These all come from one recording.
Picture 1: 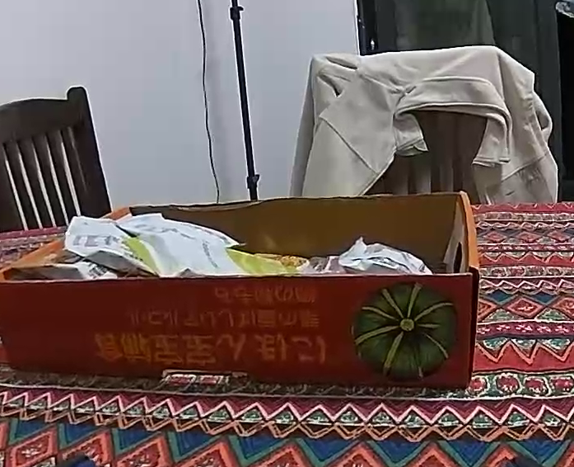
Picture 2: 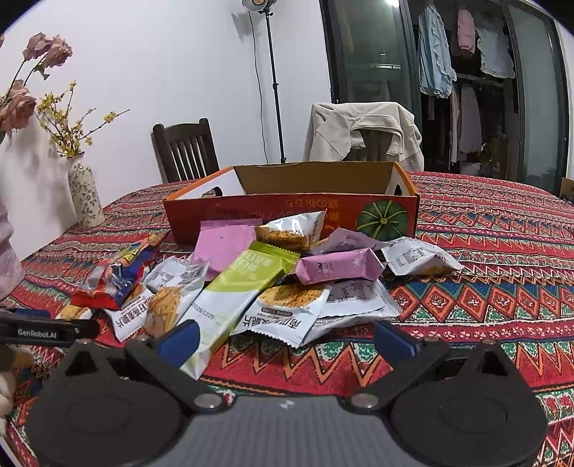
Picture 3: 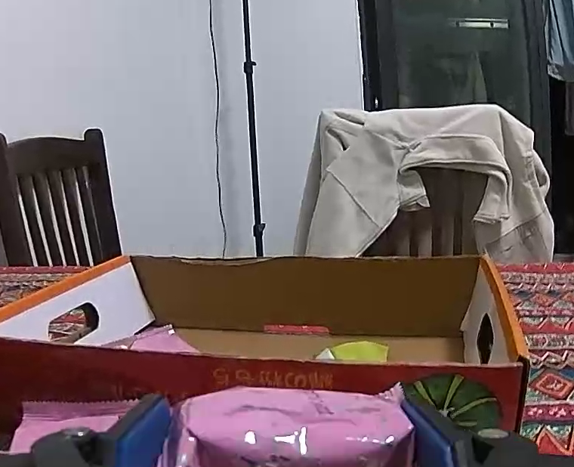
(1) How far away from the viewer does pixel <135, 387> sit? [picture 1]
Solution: Maybe 37 cm.
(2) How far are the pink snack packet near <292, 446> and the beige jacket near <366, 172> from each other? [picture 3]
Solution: 113 cm
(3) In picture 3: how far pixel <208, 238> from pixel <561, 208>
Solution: Close to 221 cm.
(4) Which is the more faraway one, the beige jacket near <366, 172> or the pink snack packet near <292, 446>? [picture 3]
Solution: The beige jacket, it's more distant.
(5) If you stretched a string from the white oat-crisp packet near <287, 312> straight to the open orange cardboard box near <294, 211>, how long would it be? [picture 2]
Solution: About 14 cm, straight-line.
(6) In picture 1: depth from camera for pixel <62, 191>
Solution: 125 cm.
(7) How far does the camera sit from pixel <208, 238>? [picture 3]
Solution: 187 cm or so.
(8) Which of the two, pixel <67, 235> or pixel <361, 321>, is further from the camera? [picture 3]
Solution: Pixel <67, 235>, it's more distant.
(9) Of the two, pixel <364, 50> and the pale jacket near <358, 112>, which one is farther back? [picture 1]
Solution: Pixel <364, 50> is more distant.
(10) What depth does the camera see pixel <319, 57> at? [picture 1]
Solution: The camera is 130 cm from pixel <319, 57>.
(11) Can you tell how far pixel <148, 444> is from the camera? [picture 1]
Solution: Pixel <148, 444> sits about 30 cm away.
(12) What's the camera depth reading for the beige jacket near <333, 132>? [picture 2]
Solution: 112 cm.
